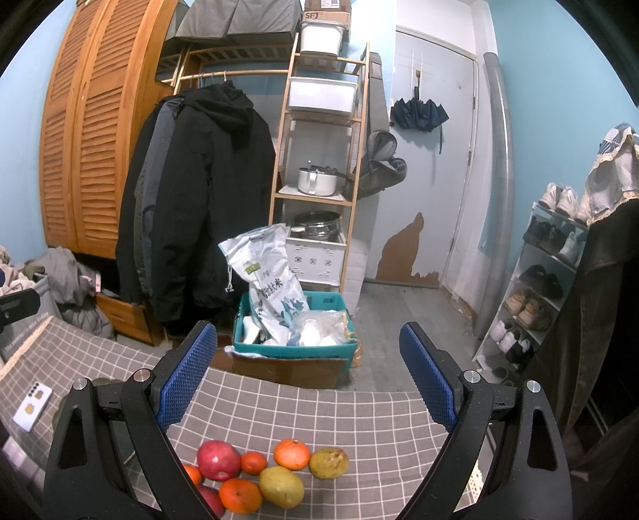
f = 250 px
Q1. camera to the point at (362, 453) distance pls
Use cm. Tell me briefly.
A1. The point at (362, 453) has a depth from the camera of 35.1 cm.

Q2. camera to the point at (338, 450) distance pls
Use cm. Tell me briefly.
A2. The point at (338, 450) has a depth from the camera of 29.6 cm.

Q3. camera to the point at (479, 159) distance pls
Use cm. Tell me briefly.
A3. The point at (479, 159) has a depth from the camera of 137.4 cm.

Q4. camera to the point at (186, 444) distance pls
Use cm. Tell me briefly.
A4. The point at (186, 444) has a depth from the camera of 30.2 cm.

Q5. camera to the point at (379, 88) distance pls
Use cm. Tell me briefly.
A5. The point at (379, 88) has a depth from the camera of 77.1 cm.

